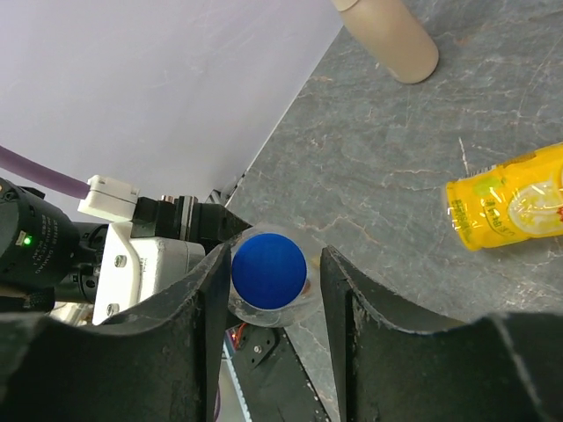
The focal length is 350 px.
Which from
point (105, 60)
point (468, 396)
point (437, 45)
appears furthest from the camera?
point (105, 60)

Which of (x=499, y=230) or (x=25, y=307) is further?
(x=499, y=230)

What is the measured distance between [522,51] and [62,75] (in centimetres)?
64.6

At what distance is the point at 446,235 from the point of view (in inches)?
14.08

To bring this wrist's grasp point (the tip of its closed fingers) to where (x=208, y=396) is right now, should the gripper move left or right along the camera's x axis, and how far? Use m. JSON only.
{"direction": "left", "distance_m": 0.019}

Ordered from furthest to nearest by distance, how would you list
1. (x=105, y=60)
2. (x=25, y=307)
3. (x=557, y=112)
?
(x=105, y=60) → (x=557, y=112) → (x=25, y=307)

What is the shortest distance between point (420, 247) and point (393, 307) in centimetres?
32.0

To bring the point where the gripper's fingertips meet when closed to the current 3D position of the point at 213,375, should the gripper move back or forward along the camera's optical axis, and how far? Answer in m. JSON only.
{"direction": "back", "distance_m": 0.039}

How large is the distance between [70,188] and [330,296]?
10.7 centimetres

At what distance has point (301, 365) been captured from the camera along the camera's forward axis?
44.5 centimetres

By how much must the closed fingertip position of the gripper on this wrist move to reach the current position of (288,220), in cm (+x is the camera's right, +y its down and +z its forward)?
(1.7, -0.5, 40.8)

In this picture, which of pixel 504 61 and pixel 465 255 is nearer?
pixel 465 255

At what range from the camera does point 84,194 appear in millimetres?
135

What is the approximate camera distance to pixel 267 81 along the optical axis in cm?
69.3

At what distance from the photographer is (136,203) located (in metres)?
0.145

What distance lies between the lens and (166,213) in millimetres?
150

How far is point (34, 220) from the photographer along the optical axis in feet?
0.555

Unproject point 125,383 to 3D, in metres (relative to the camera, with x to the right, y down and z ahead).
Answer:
(-0.025, 0.028, 0.055)

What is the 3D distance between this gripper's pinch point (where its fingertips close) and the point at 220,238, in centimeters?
6.1

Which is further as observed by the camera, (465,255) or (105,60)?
(105,60)

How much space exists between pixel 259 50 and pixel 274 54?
34mm

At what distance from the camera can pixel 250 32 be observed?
24.85 inches

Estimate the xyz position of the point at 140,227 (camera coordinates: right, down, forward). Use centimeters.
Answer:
(-6.1, 0.7, 14.9)

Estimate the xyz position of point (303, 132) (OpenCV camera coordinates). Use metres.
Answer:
(0.042, -0.139, 0.602)

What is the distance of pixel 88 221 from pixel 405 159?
620 mm

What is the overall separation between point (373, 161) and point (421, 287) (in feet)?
0.597

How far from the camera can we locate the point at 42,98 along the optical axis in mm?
566
